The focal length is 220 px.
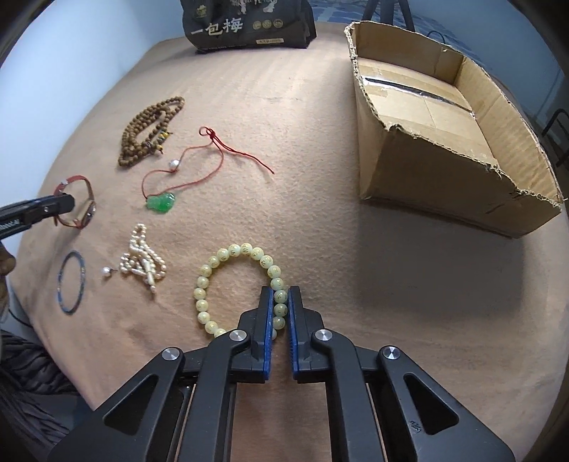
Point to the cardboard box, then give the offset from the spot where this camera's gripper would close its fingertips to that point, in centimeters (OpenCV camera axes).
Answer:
(445, 141), offset (14.5, -12.0, 1.0)

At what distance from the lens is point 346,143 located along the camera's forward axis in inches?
6.08

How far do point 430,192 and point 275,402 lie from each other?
0.483ft

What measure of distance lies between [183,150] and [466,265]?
249 millimetres

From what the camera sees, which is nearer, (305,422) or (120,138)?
(305,422)

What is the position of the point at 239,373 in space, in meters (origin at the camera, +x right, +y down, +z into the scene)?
(-0.014, 0.047, 0.065)

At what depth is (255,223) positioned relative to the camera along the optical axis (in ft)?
0.460

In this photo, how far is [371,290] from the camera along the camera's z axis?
0.381 feet

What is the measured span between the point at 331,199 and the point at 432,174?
68 millimetres

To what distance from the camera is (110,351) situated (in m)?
0.122

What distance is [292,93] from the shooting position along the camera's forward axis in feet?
0.618

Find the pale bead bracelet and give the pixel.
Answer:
(239, 287)

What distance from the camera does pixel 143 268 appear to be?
14.3 cm

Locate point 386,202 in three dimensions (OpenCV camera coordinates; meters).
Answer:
(0.070, -0.022, 0.132)

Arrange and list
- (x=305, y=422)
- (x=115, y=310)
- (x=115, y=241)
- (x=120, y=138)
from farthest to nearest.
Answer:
(x=120, y=138)
(x=115, y=241)
(x=115, y=310)
(x=305, y=422)

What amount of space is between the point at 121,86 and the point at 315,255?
559mm

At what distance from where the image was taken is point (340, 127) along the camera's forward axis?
6.37 inches

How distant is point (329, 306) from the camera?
0.383 feet

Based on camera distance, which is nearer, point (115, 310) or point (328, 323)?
point (328, 323)
